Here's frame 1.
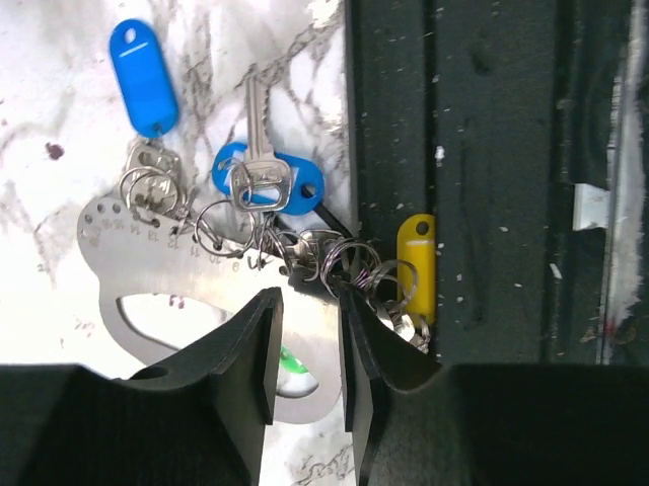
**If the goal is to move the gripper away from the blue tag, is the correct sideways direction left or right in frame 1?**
right

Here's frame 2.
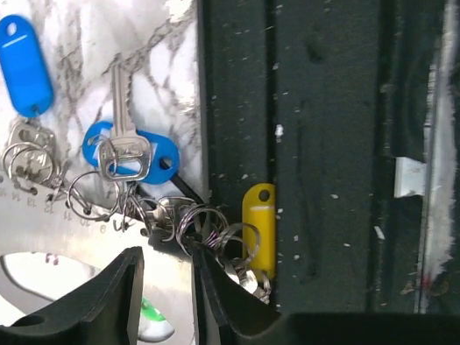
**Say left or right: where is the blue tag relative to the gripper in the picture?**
left

